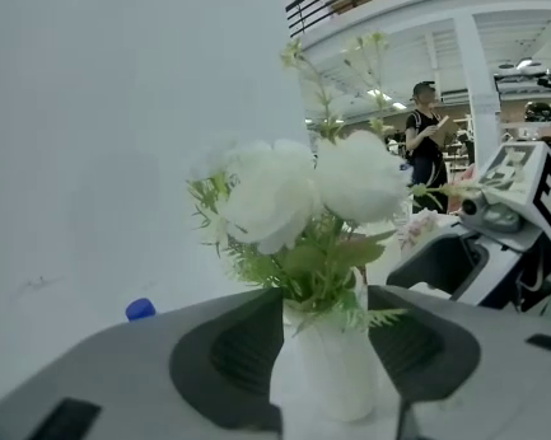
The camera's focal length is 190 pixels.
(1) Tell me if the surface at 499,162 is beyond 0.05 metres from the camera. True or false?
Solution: true
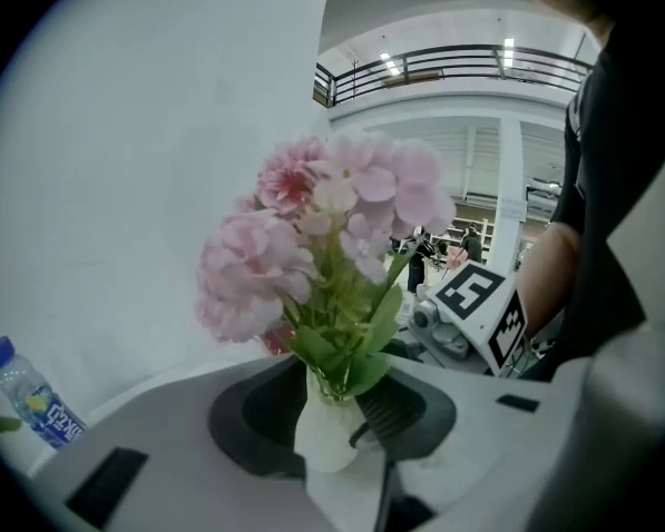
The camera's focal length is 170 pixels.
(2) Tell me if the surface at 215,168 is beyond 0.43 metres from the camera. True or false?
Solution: false
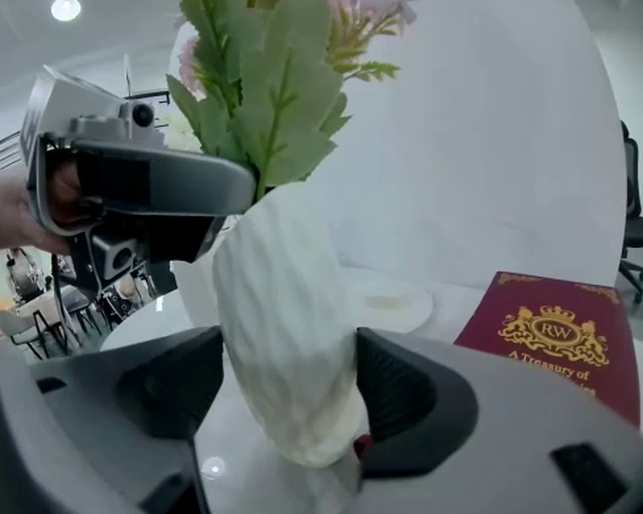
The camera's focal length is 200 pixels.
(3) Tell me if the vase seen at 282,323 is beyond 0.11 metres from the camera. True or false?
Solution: false
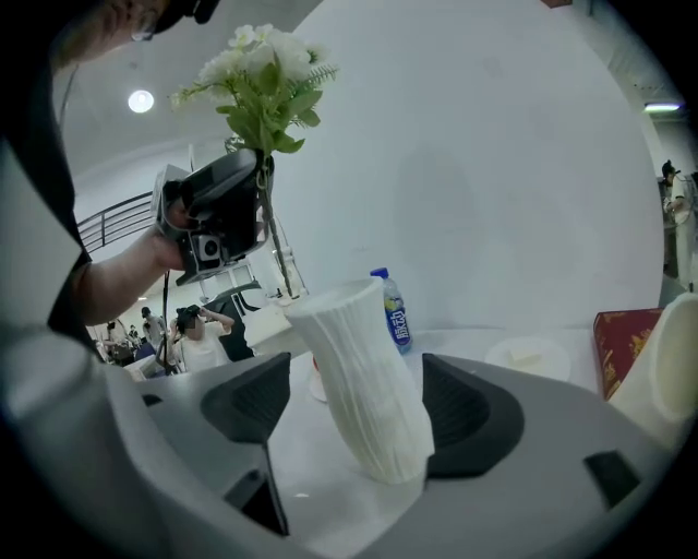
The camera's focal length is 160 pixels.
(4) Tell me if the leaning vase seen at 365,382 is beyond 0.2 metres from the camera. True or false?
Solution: false
